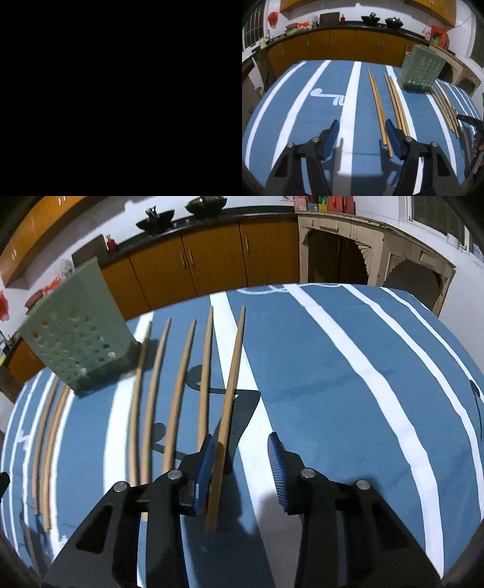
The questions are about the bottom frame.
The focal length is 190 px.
The surface at (265,323) is how far from the camera? Reply in plain English.
By my estimate, the surface at (265,323) is 8.9 inches from the camera.
Is the gap between the camera and the surface at (275,416) smaller than 3 inches? Write 1 for yes and 0 for no.
0
For this photo, is the surface at (179,365) or the surface at (250,481) closer to the camera? Reply in plain English.
Of the surface at (250,481) and the surface at (179,365), the one nearer the lens is the surface at (250,481).
In three-dimensional space, how far apart are the surface at (297,406) and the surface at (265,323)? Reply in plain English.
A straight line from the surface at (297,406) to the surface at (265,323) would be 4.9 inches long.
The surface at (297,406): more than 3 inches from the lens or not? Write 1 for yes and 0 for no.
1
What's the range from the camera to the surface at (186,273)? Reply in plain English.
The z-distance from the camera to the surface at (186,273) is 41.8 inches.
I'd like the distance from the camera to the surface at (222,482). Reply in plain English.
From the lens, the surface at (222,482) is about 4.8 inches away.
